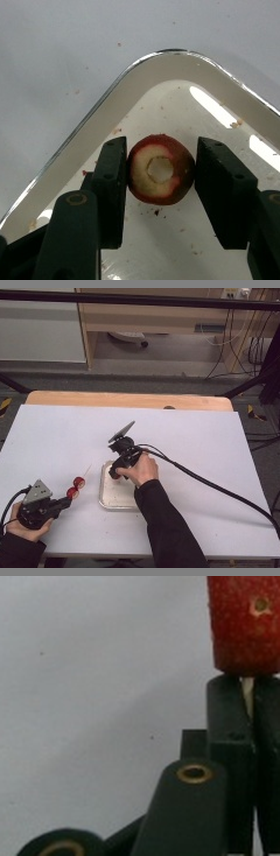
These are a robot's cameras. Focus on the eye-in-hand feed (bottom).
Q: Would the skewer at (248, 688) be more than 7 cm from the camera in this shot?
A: yes
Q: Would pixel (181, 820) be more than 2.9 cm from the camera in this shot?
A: yes
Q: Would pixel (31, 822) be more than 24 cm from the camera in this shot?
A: no
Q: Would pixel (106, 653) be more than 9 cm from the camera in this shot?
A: yes
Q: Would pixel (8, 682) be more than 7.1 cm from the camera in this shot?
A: yes
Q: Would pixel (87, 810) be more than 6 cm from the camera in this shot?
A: yes
